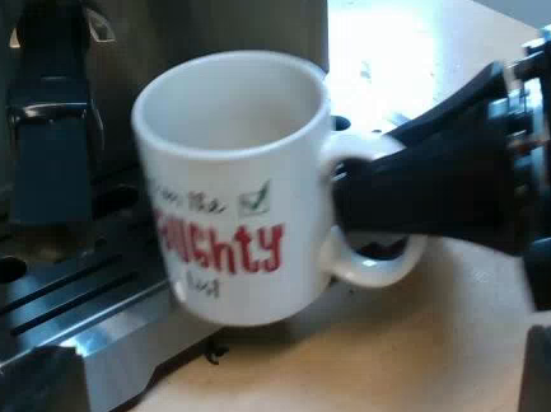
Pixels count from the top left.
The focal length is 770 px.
farther object (the metal drip tray at (28, 277) | pixel (321, 219))	The metal drip tray at (28, 277)
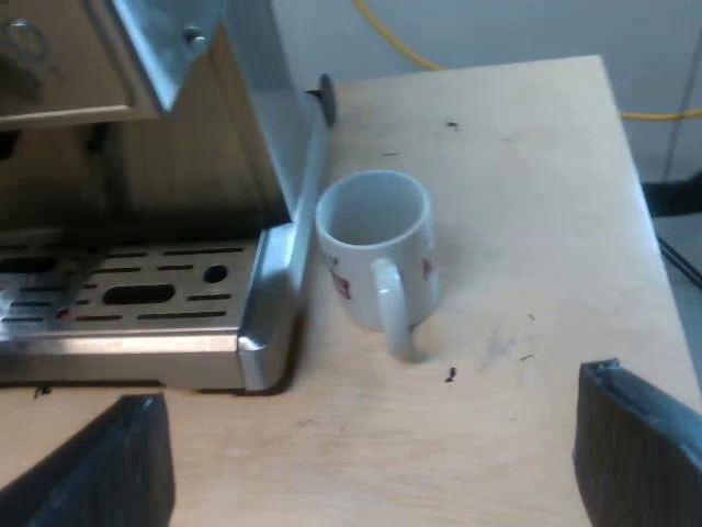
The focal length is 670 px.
farther object (the slotted drip tray at (131, 292) | pixel (678, 406))	The slotted drip tray at (131, 292)
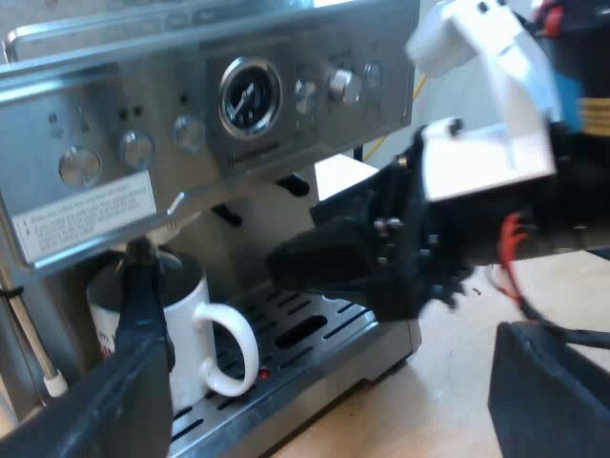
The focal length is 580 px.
farther object (the mug at (186, 324) | the pale wooden table at (448, 382))	The pale wooden table
